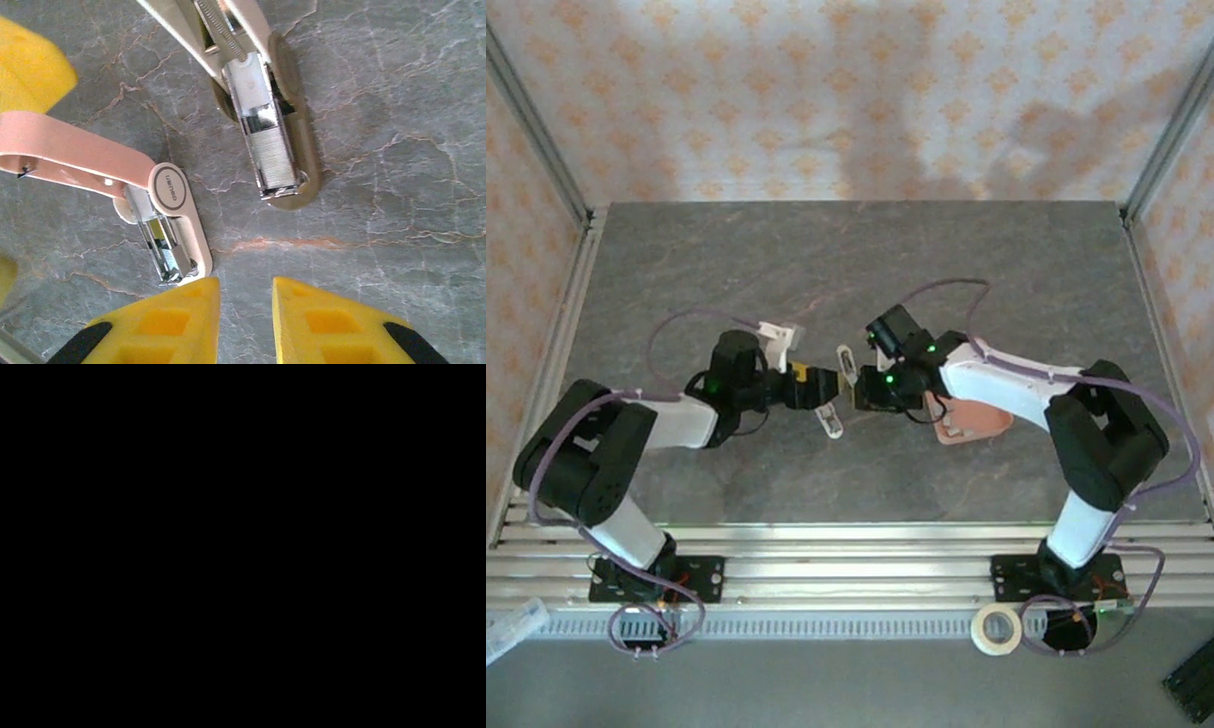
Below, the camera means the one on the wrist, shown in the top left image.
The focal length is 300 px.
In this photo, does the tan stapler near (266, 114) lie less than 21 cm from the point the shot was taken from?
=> yes
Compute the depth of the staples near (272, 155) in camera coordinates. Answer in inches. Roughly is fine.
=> 4 in
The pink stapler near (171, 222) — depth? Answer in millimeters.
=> 144 mm
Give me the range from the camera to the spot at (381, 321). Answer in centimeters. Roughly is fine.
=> 6 cm
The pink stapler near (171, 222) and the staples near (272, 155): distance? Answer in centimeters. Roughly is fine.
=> 6 cm
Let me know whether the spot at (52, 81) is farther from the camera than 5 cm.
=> yes
